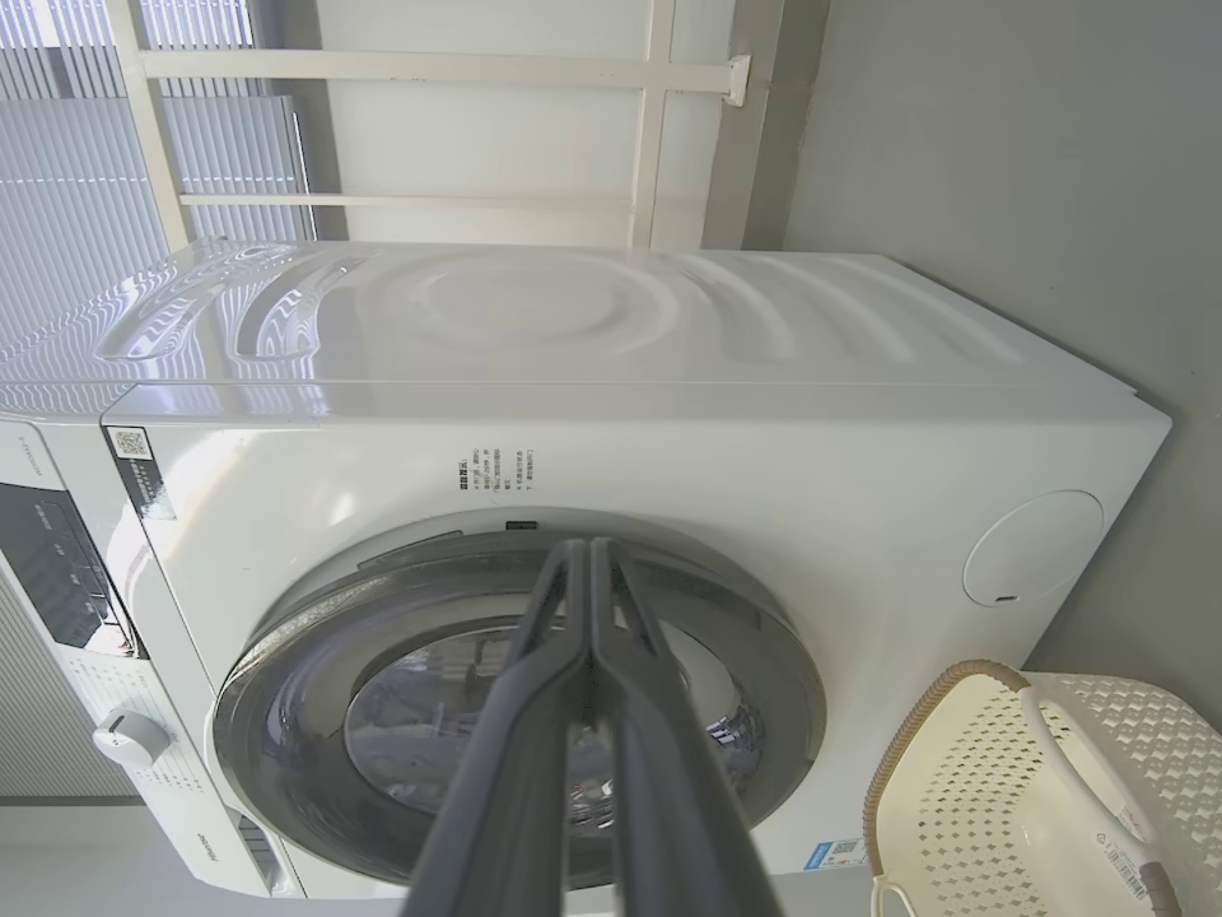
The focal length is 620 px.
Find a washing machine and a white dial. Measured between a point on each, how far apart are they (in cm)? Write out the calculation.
Washing machine: at (647, 382), depth ≈ 38.3 cm
White dial: at (130, 739), depth ≈ 47.9 cm
Offset across the image ≈ 47.9 cm
Depth offset = 47.9 − 38.3 = 9.6 cm
Distance = √(offset across the image² + depth offset²) = √(47.9² + 9.6²) = 48.9 cm
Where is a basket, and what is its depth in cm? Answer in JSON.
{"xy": [1091, 789], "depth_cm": 32.0}
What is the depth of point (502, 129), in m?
0.933
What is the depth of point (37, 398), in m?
0.356
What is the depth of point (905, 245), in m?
0.661
